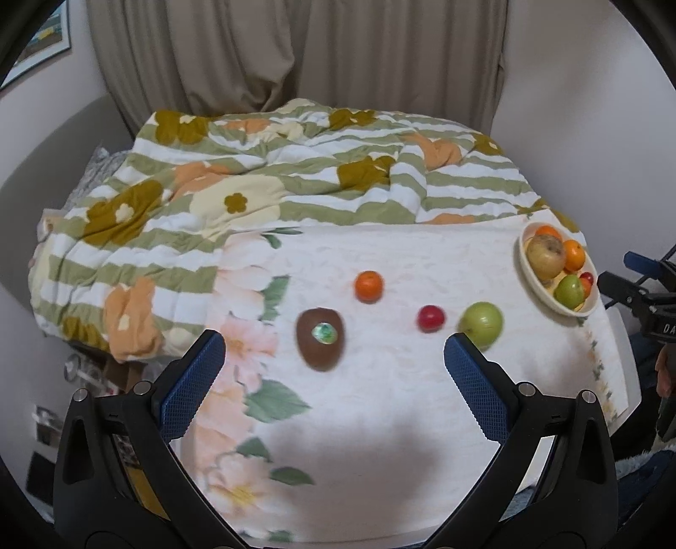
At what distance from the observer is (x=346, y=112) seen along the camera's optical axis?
1098mm

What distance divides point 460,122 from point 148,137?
1640mm

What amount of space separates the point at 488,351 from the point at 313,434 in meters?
0.227

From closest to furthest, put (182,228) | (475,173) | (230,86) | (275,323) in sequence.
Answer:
(275,323)
(182,228)
(475,173)
(230,86)

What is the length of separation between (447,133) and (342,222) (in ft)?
2.579

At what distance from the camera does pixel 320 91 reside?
1168 mm

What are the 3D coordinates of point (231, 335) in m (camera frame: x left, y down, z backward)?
(0.126, 0.093, -0.284)

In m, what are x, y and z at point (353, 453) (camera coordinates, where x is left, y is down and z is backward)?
(-0.017, 0.195, -0.206)

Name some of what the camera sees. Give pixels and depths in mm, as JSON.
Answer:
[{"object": "sticker", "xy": [320, 339], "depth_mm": 246}, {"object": "rumpled green-striped flowered quilt", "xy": [271, 182], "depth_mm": 707}, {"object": "green apple", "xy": [482, 323], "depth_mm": 249}, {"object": "cream bowl", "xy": [549, 298], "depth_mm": 272}, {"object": "small red fruit", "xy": [431, 318], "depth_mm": 279}]

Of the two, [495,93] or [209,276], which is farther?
[495,93]

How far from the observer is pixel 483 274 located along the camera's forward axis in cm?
34.1

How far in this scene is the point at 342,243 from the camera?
14.76 inches

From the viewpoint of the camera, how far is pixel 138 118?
98.3 centimetres

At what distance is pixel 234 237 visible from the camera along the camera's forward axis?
15.01 inches

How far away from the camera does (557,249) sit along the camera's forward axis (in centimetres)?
28.1

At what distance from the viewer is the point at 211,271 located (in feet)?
1.849

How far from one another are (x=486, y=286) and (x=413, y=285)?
0.115m

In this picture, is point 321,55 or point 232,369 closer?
point 232,369
